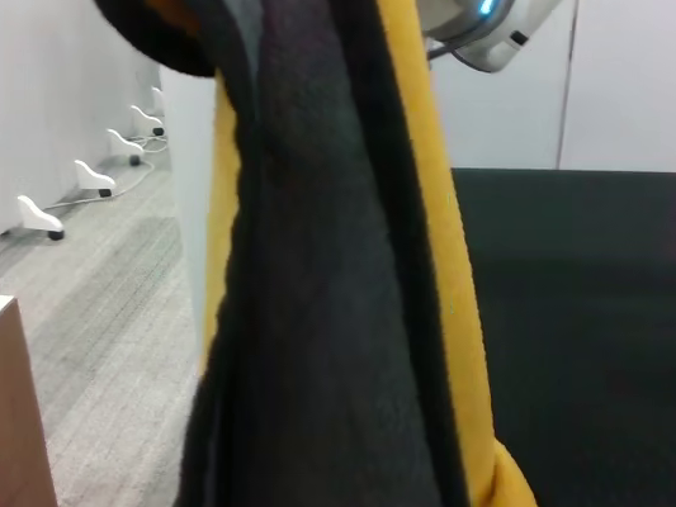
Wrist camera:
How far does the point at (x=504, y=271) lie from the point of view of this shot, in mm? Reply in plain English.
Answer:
The point at (x=504, y=271) sits about 555 millimetres away.
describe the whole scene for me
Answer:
A length of dark fabric with yellow sides hangs close to the camera and fills the middle of the view. Behind it are a dark surface on the right and part of a white and grey machine with a blue light at the top. On the left, a grey floor runs along a row of white panels on wheeled feet.
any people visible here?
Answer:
No, nobody in view.
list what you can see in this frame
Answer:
Black and yellow fabric, part of a white and grey machine with a blue light, a dark flat surface, white panels with wheeled feet, cables, a grey floor and a brown box-like edge.
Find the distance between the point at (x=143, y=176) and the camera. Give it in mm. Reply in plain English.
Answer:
Approximately 3148 millimetres.
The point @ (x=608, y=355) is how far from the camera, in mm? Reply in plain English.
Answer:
460 millimetres or so.
